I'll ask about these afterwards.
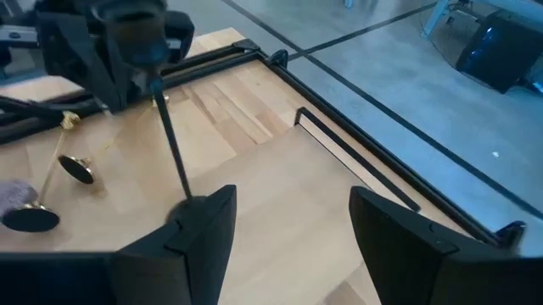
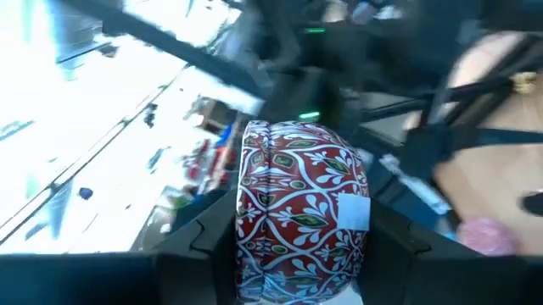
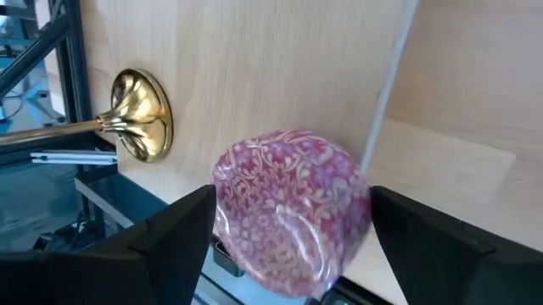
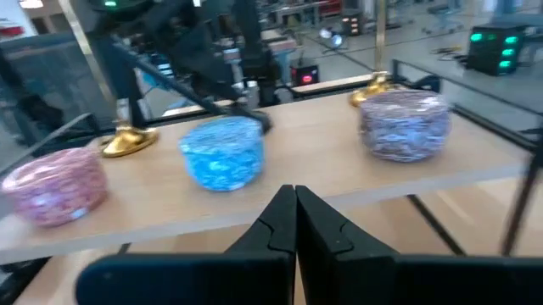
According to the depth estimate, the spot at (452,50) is 148.2 inches from the camera.
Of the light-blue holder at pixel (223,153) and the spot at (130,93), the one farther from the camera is the spot at (130,93).
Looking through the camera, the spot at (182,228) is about 7.3 inches away.
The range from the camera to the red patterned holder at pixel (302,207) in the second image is 3.0 inches.
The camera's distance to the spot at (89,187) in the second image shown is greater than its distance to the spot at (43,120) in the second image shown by 22.6 inches.
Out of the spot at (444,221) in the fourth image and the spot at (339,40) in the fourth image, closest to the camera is the spot at (444,221) in the fourth image.
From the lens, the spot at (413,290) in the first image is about 2.7 inches away.
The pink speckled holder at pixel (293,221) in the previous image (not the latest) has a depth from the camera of 3.7 inches.
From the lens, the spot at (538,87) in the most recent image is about 101.0 inches away.
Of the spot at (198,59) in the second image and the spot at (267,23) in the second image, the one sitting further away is the spot at (198,59) in the second image.
